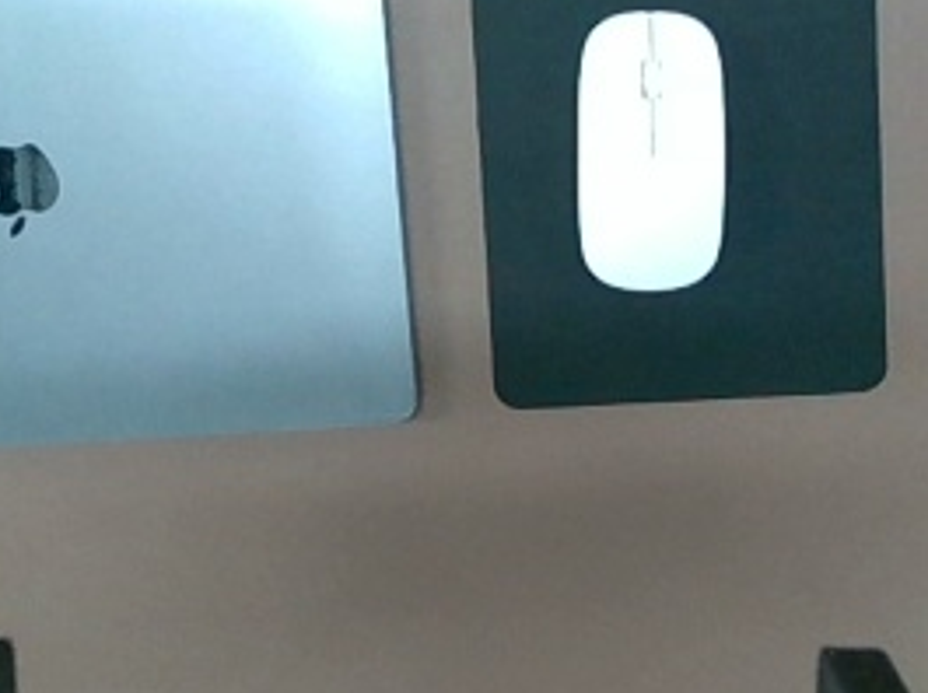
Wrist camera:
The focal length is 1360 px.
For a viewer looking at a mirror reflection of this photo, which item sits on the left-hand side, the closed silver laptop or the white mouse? The white mouse
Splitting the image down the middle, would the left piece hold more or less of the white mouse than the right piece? Less
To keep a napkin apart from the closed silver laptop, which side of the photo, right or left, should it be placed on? Right
